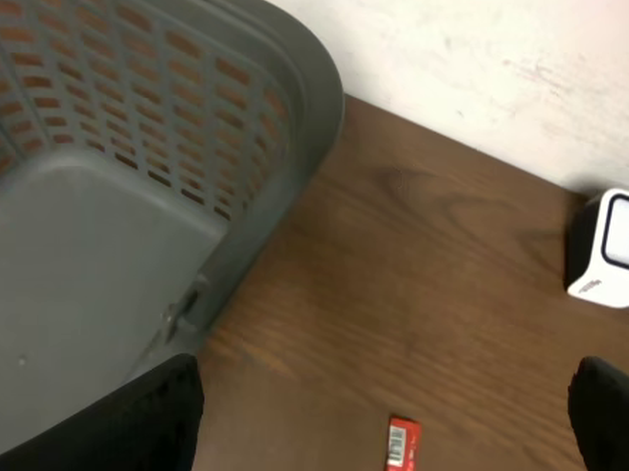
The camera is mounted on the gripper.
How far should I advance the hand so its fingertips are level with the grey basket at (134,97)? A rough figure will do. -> 31 cm more.
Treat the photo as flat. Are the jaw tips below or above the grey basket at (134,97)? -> The jaw tips appear below the grey basket at (134,97) in the photo.
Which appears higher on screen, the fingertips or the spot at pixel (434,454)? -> The fingertips are higher in the picture.
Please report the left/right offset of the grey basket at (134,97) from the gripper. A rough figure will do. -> 20 cm to the left, approximately.
